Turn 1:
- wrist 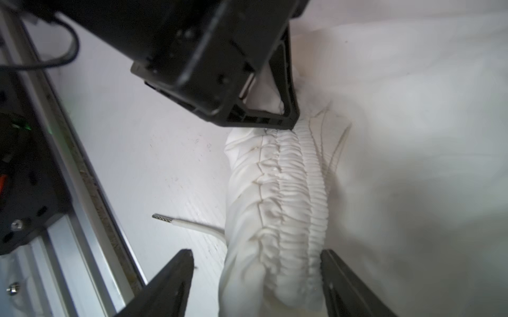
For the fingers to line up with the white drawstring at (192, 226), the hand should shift 2.1 inches left.
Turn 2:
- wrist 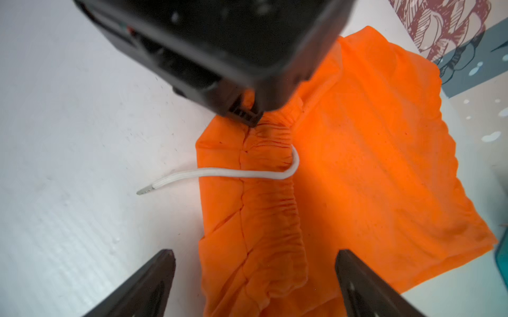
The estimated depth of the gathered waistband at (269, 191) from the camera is 5.6 inches.
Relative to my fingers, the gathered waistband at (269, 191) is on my right.
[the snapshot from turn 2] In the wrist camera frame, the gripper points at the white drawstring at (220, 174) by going up.
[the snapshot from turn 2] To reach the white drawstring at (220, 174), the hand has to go left.
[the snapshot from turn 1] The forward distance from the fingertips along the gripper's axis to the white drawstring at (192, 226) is 2.0 inches.
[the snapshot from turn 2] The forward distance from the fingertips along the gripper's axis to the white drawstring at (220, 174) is 2.3 inches.
